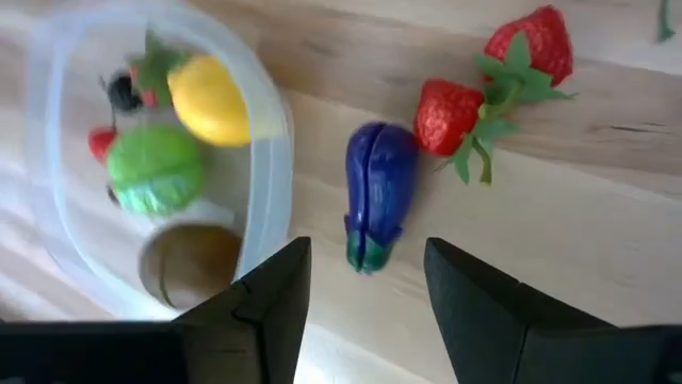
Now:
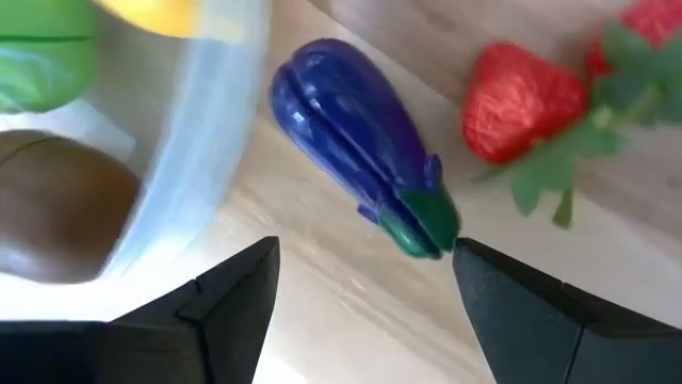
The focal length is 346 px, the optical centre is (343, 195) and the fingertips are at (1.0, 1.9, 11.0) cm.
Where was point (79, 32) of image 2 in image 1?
[195, 157]
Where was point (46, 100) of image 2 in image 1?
[182, 201]
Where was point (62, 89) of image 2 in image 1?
[190, 191]
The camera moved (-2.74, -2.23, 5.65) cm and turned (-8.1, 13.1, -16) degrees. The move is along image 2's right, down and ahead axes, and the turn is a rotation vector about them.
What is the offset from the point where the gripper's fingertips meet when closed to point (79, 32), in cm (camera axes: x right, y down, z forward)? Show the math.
Match in image 1: (195, 157)
Lens distortion: small
Without the rotation = (195, 157) rotated by (8.1, -13.1, 16) degrees = (110, 39)
Parallax in x = 110 - 79 = 31 px
Pixels from centre = 110 - 343 = -233 px
Depth = (focal length * move right - pixels from centre * move ahead) / parallax = (346 * (-2.74) - (-233) * 5.65) / 31 = (-948.04 - (-1316.45)) / 31 = 368.41 / 31 = 11.9 cm
Right of the camera: about -9.2 cm
Down from the camera: about -5.7 cm
From the fingertips = (right, down, depth) - fingertips = (-9.2, -5.7, 11.9) - (1.0, 1.9, 11.0) = (-10.2, -7.6, 0.9) cm
Is that point where the fingertips would close? no
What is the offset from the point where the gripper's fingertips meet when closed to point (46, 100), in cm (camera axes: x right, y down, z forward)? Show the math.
Match in image 1: (182, 201)
Lens distortion: small, but the parallax is too slight for a reliable depth
Depth: about 11.2 cm
Right of the camera: about -9.8 cm
Down from the camera: about -3.1 cm
From the fingertips = (right, down, depth) - fingertips = (-9.8, -3.1, 11.2) - (1.0, 1.9, 11.0) = (-10.8, -5.0, 0.2) cm
Is that point where the fingertips would close? no
